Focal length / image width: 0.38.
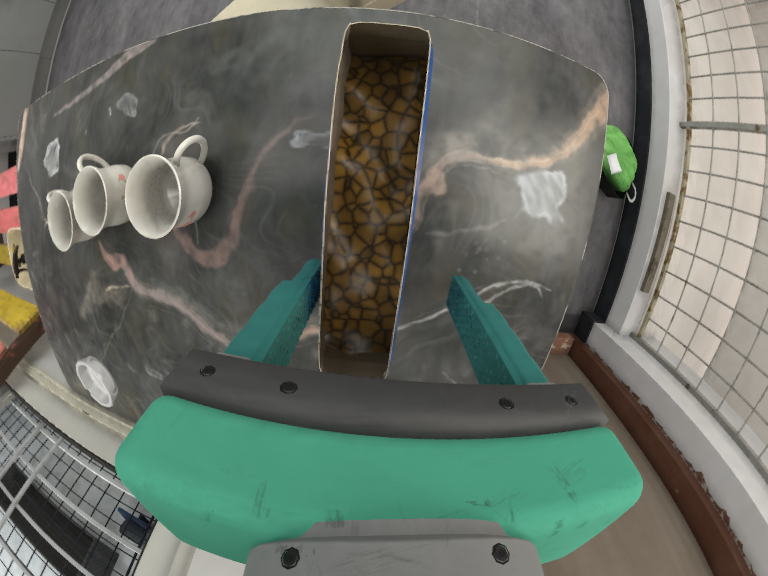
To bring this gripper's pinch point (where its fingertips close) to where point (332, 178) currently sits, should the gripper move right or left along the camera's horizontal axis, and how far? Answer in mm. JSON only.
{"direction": "left", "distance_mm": 35}

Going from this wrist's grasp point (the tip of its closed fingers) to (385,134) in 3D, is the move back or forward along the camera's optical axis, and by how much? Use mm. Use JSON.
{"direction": "back", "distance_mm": 36}

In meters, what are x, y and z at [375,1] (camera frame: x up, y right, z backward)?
(0.697, -0.021, -0.472)

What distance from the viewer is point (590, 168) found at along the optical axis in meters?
0.226

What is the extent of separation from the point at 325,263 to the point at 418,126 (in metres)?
0.110

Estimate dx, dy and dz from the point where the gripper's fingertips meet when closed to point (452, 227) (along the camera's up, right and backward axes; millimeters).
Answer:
(50, 59, -44)

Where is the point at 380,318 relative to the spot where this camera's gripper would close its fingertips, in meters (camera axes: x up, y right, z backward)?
(-0.025, -0.004, 0.002)

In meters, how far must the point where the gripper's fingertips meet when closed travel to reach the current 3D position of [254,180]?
0.153

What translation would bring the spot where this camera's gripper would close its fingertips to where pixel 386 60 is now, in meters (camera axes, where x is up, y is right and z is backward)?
(0.150, 0.000, 0.051)

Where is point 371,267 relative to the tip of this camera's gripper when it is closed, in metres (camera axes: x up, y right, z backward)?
(0.010, -0.010, 0.009)

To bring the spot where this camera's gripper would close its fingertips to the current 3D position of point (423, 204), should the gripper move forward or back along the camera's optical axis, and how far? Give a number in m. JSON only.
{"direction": "forward", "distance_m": 0.037}

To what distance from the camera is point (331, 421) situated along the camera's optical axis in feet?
0.201

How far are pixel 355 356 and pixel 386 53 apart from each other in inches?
8.43

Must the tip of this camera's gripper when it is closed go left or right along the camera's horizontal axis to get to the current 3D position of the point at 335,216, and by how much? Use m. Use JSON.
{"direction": "left", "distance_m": 0.034}

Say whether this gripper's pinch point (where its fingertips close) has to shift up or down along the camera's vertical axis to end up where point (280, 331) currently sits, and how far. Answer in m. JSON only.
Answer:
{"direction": "down", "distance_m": 0.021}

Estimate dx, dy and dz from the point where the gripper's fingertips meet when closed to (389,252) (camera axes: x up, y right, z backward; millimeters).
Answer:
(20, 2, 14)

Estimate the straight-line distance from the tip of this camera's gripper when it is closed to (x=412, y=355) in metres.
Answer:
0.124

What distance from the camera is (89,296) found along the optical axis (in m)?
0.279

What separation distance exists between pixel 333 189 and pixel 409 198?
52 millimetres

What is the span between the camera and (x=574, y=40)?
2.273 feet
